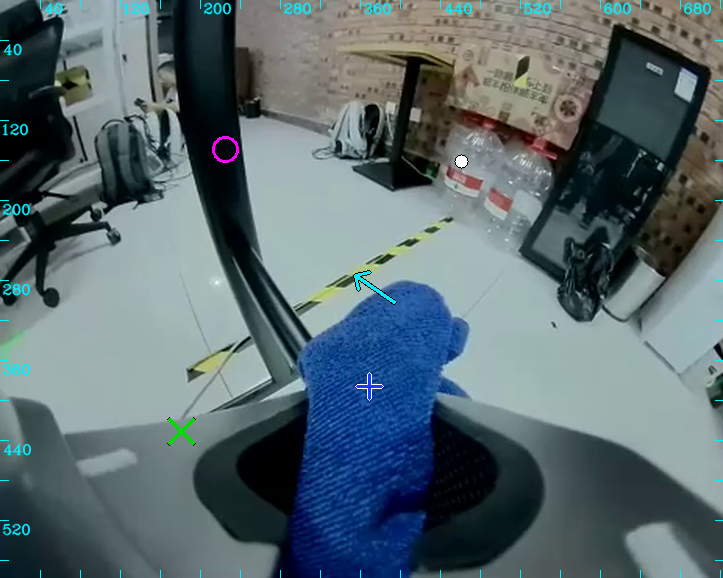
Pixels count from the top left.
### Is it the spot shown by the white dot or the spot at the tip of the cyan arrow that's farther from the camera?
spot shown by the white dot

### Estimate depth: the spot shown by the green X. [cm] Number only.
6.1

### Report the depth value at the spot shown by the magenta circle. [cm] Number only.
13.7

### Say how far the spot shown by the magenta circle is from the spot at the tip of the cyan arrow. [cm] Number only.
58.5

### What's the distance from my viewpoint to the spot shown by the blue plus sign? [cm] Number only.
8.9

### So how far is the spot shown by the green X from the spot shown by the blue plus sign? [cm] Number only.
6.9

